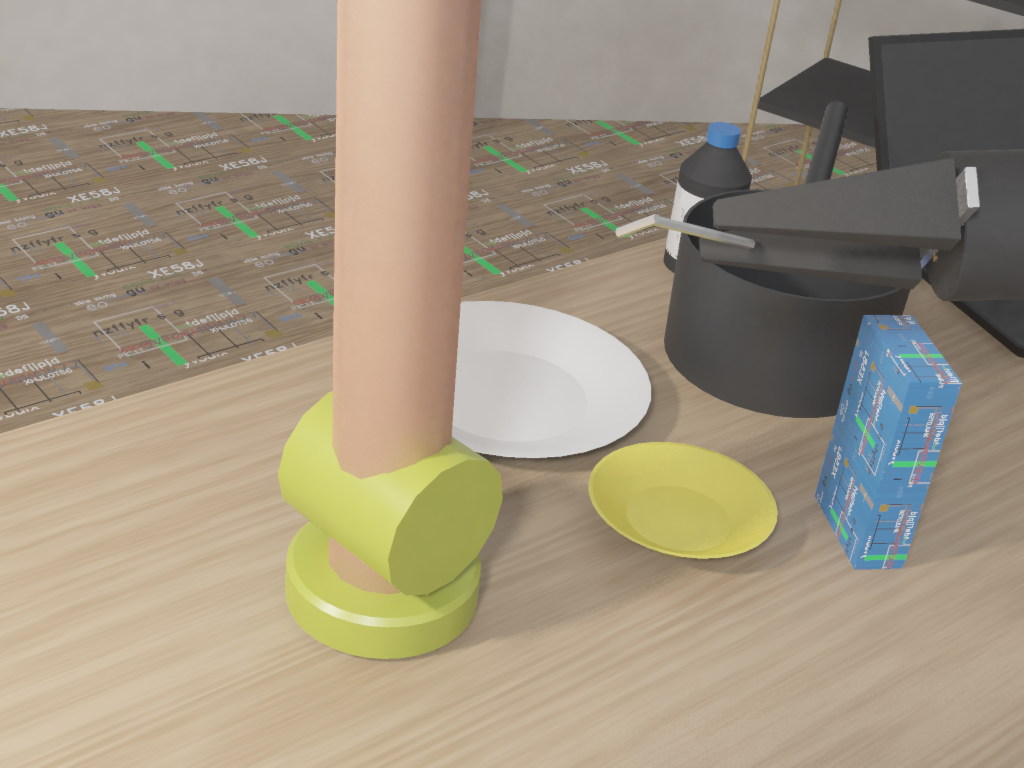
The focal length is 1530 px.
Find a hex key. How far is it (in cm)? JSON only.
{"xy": [684, 228], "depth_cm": 82.2}
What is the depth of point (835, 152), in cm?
144.4
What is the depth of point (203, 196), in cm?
324.1
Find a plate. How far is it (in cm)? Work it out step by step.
Location: (682, 500)
Endpoints: (588, 482), (776, 519)
Span in the image = √((776 − 588)² + (519 − 482)²) = 192 px
Real span ≈ 14.0 cm
Distance = focal length × real span / span in the image = 1530 × 14.0 / 192 = 111.6 cm
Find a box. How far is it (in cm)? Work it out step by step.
Location: (886, 440)
Endpoints: (853, 567), (918, 325)
Span in the image = √((918 − 853)² + (567 − 325)²) = 251 px
Real span ≈ 18.1 cm
Distance = focal length × real span / span in the image = 1530 × 18.1 / 251 = 110.3 cm
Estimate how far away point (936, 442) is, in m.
1.062
